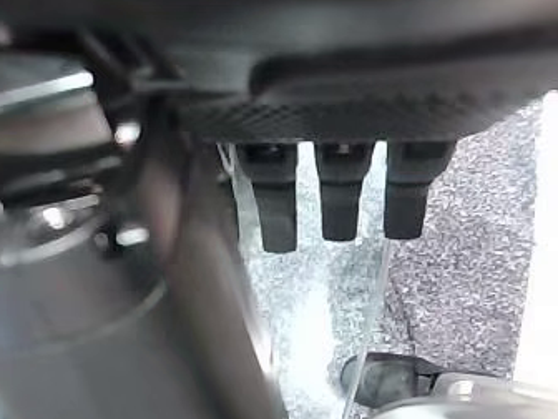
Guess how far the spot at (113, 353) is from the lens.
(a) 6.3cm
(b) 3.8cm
a
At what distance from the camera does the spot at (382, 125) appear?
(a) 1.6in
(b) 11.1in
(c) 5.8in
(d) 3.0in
d
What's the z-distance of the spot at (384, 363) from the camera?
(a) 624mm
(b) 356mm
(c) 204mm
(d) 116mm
a
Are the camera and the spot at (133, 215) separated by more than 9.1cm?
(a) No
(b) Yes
a
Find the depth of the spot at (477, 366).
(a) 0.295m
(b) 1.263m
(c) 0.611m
c
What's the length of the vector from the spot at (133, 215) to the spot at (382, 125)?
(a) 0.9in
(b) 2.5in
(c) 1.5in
c
